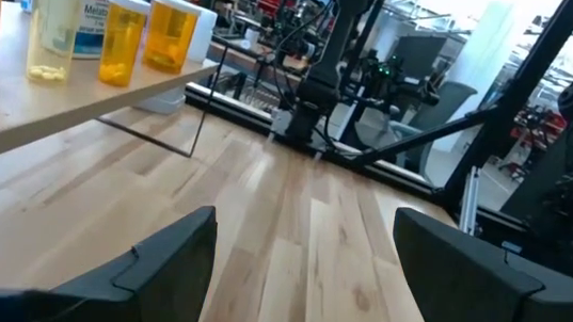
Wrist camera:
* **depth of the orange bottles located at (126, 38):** 23.6 centimetres
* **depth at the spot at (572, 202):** 74.2 centimetres
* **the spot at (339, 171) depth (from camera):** 73.5 centimetres
